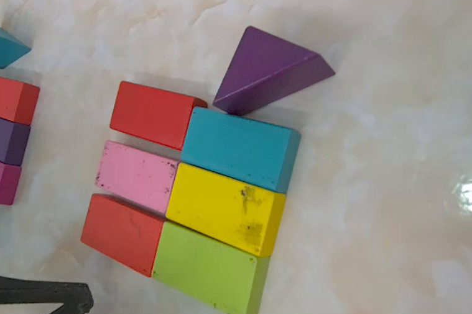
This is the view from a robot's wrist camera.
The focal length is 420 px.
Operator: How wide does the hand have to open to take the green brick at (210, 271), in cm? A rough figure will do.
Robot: Looks like 3 cm.
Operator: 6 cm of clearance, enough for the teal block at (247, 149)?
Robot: Yes
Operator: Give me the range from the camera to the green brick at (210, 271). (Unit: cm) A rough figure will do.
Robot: It's 21 cm away.
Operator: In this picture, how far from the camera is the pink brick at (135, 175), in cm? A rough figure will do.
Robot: I'd estimate 25 cm.
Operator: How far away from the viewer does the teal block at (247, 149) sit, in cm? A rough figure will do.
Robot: Depth: 21 cm.
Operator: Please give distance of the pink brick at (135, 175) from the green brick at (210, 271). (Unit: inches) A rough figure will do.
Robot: ~3 in
